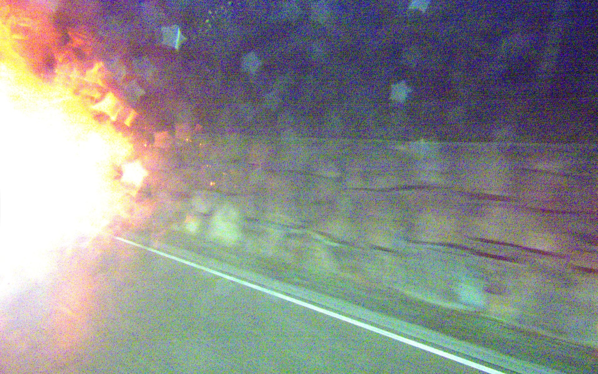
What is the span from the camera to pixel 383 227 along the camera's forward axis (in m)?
5.24

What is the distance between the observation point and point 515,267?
4.36m

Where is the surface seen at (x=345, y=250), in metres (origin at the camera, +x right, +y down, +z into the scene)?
(0.82, 0.97, 5.62)

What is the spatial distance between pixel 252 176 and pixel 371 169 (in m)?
2.69

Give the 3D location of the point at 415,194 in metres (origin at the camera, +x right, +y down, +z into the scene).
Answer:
(1.93, -0.01, 5.15)

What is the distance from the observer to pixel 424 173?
5.11m

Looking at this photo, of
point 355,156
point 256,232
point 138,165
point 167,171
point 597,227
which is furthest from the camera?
point 138,165

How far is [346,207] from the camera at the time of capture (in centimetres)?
567

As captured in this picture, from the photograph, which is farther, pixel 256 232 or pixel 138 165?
pixel 138 165

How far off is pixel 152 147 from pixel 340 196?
6.15 metres

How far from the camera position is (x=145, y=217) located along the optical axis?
844cm

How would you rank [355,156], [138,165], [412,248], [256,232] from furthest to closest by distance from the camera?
[138,165]
[256,232]
[355,156]
[412,248]

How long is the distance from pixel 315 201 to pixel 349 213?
31.8 inches

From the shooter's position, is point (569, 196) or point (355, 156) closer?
point (569, 196)

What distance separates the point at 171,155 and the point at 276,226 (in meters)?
3.99

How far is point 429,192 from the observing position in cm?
506

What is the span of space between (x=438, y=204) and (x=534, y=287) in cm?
161

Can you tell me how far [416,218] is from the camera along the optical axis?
5.03 metres

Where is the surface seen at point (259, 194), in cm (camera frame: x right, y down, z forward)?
(-91, -2, 680)

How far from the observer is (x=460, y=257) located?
459cm

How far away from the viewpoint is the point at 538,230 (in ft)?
13.9

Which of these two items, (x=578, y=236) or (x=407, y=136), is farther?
(x=407, y=136)

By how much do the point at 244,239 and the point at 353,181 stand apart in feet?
8.78
